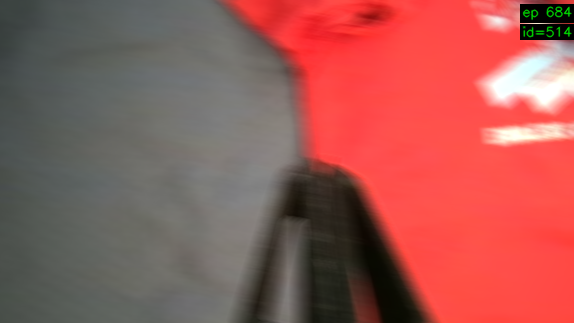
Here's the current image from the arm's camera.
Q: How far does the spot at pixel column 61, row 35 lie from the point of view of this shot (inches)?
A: 10.7
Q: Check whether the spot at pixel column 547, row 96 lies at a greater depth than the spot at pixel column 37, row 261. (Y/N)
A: Y
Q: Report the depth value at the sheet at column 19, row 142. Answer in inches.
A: 10.3
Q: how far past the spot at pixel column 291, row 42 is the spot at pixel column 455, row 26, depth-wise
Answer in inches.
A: 2.2
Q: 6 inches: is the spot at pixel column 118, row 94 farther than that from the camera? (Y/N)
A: Y
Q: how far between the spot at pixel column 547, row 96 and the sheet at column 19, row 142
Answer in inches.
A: 14.0
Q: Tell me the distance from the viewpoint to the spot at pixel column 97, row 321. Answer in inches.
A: 10.9
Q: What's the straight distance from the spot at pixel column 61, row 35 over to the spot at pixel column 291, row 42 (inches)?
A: 5.1
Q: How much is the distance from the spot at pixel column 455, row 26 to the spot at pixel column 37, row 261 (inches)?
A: 12.1
